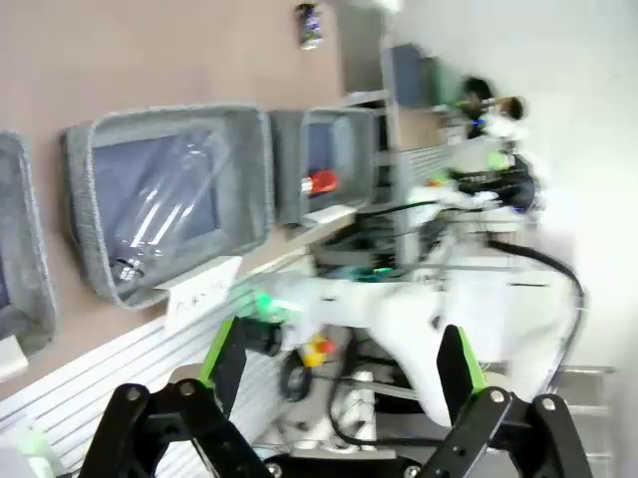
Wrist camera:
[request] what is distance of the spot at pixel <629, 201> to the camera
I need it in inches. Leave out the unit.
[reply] 95.0
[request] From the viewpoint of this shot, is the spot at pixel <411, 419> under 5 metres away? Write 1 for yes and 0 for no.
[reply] 1
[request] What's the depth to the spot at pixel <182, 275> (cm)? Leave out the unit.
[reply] 44.5
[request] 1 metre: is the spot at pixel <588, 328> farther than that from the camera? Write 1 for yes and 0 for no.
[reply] 1
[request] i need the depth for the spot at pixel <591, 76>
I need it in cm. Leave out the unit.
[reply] 229.1
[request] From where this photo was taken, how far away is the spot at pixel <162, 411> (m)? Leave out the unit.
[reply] 0.087
